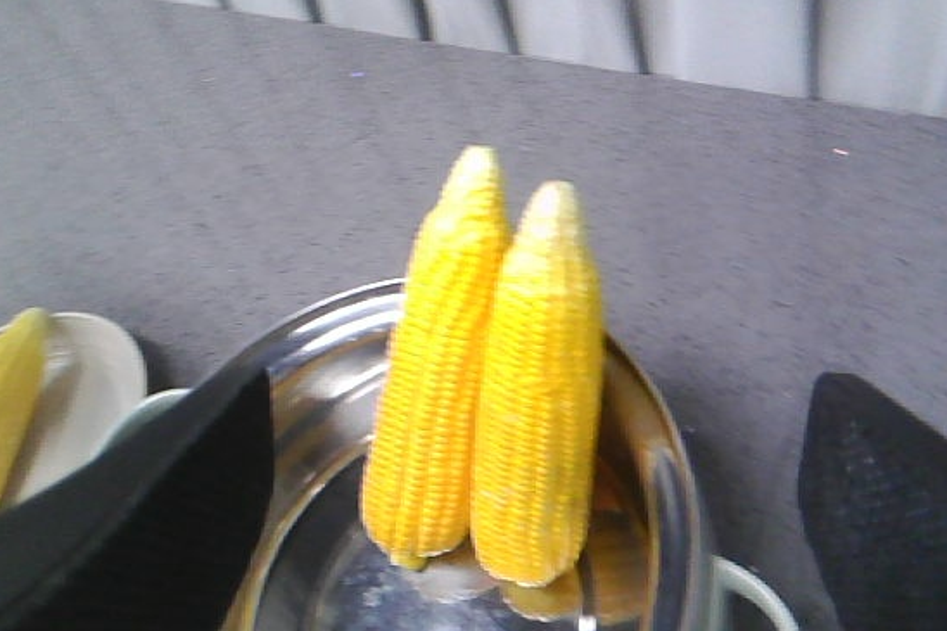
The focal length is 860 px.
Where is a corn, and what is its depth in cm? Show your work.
Position in the image: (543, 350)
Opposite edges: (485, 377), (600, 390)
Apparent size = √((600 − 485)² + (390 − 377)²) = 116 px
Real size ≈ 4.4 cm
Depth = focal length × real size / apparent size = 860 × 4.4 / 116 = 32.6 cm
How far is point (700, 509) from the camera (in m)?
0.301
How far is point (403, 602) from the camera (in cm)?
39.9
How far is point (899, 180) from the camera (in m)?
0.553
